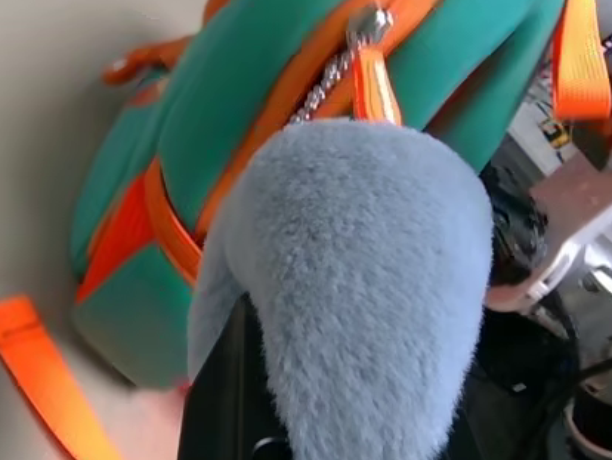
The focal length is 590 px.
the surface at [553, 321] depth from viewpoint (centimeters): 33
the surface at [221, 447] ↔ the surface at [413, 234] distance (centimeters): 4
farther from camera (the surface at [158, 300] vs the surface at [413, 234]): surface at [158, 300]
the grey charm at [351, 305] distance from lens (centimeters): 9
